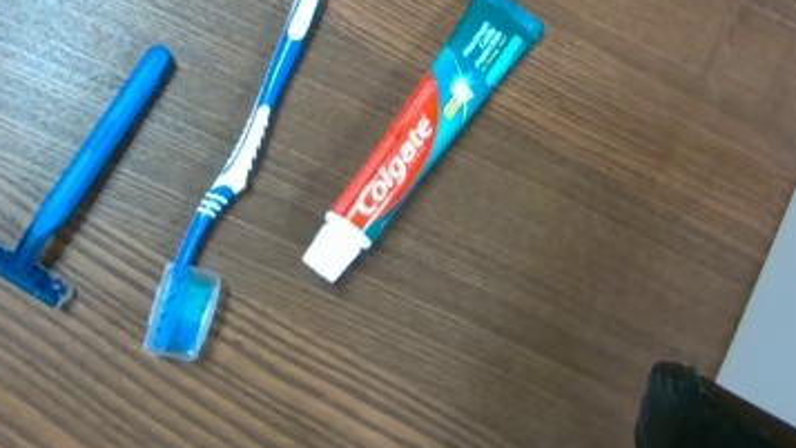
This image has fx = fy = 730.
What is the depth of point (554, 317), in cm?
30.3
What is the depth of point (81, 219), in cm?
29.9
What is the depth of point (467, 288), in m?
0.303
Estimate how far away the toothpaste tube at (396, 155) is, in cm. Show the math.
Real size ≈ 14.3 cm
Edges: (312, 266), (515, 3)
Size in pixels = √((515 − 312)² + (266 − 3)²) = 332 px
Distance from the camera = focal length × real size / size in pixels = 730 × 14.3 / 332 = 31.4 cm
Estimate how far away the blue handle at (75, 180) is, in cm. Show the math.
Real size ≈ 10.4 cm
Edges: (18, 263), (167, 49)
Size in pixels = √((167 − 18)² + (263 − 49)²) = 261 px
Distance from the camera = focal length × real size / size in pixels = 730 × 10.4 / 261 = 29.1 cm
